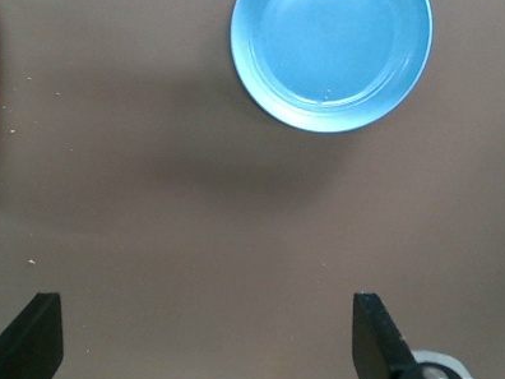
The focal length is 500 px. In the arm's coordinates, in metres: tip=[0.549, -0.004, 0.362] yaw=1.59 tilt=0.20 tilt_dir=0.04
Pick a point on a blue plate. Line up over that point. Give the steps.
Blue plate: pixel (330, 27)
Spot straight below the gripper: (228, 75)
Gap right in the picture ≈ 0.105 m
Gap up in the picture ≈ 0.049 m
Picture right, in the arm's axes = (cos(yaw), sin(yaw)) = (cos(1.59), sin(1.59)) = (-0.019, 1.000)
Picture up, in the arm's axes = (-sin(yaw), cos(yaw)) = (-1.000, -0.019)
Move = gap right · picture right + gap up · picture up = 0.105 · (-0.019, 1.000) + 0.049 · (-1.000, -0.019) = (-0.051, 0.104) m
Target = tip + move = (0.549, -0.004) + (-0.051, 0.104) = (0.498, 0.100) m
Length of the move = √((-0.051)² + 0.104²) = 0.116 m
Lined up to begin with (within 0.02 m)? 0.116 ≥ 0.02, so no
